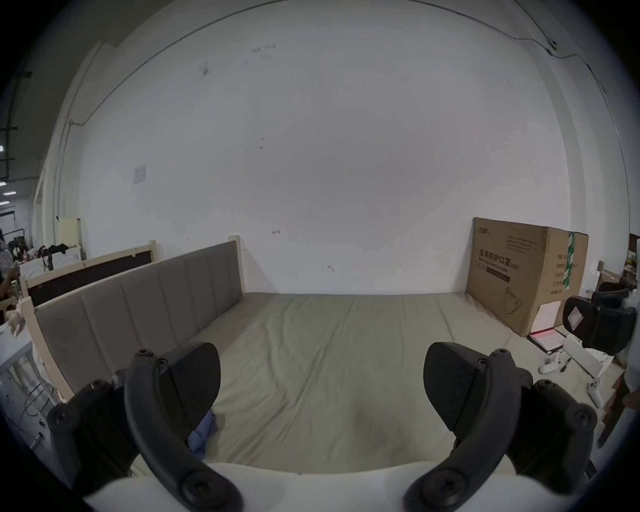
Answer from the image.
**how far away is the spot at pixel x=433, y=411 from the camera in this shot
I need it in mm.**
357 millimetres.

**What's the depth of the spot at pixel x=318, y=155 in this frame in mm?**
1056 millimetres.

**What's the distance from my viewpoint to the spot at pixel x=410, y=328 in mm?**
776 millimetres.

